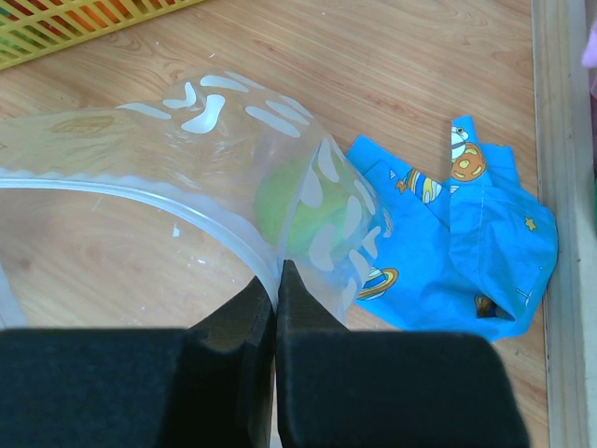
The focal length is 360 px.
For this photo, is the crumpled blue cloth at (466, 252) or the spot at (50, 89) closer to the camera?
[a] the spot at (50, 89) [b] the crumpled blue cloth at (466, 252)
b
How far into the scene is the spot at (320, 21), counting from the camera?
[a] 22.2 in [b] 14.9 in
b
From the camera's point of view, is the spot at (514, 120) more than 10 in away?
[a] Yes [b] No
a
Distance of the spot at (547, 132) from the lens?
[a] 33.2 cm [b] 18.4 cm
a
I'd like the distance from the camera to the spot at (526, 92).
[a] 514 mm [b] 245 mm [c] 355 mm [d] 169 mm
c
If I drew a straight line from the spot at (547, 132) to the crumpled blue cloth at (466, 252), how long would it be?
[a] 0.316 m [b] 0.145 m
b
